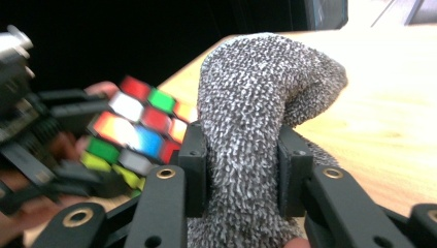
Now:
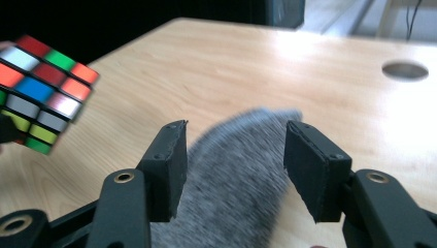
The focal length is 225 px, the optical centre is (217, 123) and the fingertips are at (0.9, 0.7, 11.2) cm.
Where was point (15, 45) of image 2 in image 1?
[120, 90]
